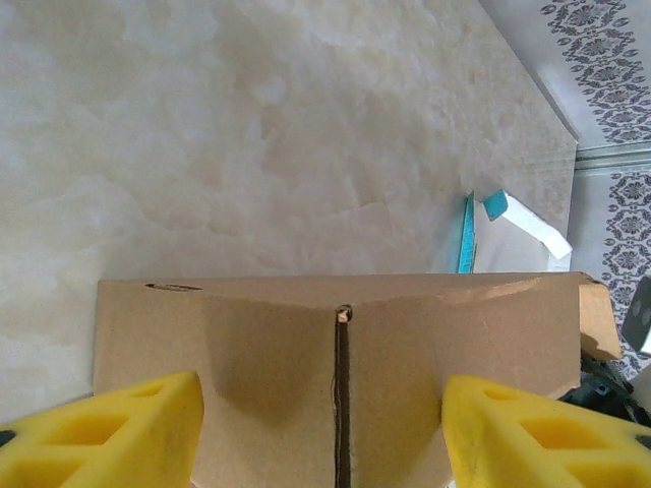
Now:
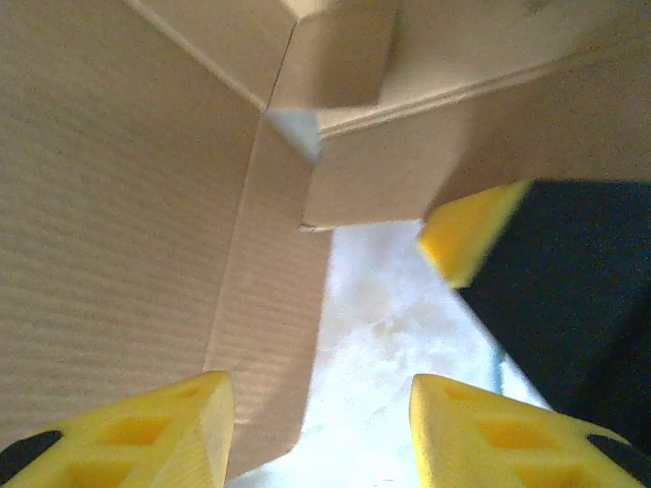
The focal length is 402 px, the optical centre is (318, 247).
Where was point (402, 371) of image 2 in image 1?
hidden
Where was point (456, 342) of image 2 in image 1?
hidden
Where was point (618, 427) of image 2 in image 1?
on the gripper
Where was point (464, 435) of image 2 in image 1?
on the gripper
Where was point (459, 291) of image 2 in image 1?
moved
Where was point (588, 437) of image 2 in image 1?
on the gripper
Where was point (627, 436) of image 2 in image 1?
on the gripper
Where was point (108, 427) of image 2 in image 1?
on the gripper
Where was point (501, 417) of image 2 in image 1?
on the gripper
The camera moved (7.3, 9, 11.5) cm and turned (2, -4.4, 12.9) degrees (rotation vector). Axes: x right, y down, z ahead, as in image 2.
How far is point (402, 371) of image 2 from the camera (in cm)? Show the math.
In image 1: hidden, so can't triangulate
Depth ≈ 20.3 cm
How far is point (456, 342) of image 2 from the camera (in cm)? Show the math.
In image 1: hidden, so can't triangulate
Depth ≈ 23.4 cm
